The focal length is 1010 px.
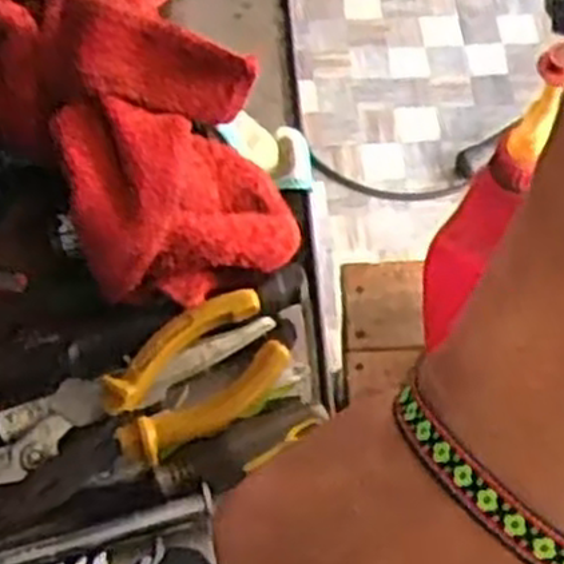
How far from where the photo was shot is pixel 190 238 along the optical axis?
44.1 cm

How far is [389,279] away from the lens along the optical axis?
1051mm

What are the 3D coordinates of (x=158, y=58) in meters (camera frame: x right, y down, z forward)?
(-0.051, -0.093, 0.425)

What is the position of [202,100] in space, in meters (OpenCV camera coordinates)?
(-0.034, -0.078, 0.436)

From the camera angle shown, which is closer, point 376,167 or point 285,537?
point 285,537

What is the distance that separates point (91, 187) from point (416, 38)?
4.685ft

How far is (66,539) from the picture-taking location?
17.10 inches

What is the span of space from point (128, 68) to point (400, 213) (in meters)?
1.180

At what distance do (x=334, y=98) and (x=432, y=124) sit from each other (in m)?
0.168

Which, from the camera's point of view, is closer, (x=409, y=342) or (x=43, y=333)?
(x=43, y=333)

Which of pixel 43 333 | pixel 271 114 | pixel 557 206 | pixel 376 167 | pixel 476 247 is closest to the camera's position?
pixel 557 206

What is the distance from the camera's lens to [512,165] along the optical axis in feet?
2.431

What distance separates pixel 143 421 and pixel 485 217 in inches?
16.09

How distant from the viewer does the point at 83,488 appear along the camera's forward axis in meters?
0.448

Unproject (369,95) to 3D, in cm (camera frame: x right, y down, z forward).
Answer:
(14.6, -30.9, 166.7)

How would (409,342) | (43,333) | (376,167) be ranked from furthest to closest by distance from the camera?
(376,167)
(409,342)
(43,333)

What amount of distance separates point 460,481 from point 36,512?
0.928 feet

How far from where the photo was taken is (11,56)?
0.467 meters

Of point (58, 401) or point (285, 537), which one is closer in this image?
point (285, 537)

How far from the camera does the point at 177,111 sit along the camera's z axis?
43.4cm

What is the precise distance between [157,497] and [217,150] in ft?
0.535

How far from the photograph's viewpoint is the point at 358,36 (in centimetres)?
172.9

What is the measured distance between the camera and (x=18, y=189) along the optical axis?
1.655 ft
